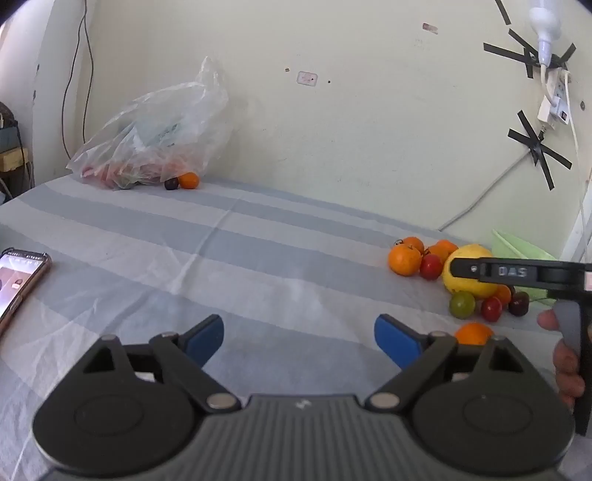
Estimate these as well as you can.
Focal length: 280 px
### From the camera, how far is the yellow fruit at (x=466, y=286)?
0.246 m.

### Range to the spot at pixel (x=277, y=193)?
0.478 m.

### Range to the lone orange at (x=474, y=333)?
0.177 m.

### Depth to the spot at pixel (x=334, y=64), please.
0.387 m.

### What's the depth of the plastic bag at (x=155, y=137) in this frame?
0.351 m.

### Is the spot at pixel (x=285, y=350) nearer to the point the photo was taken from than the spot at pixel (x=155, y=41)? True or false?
True.

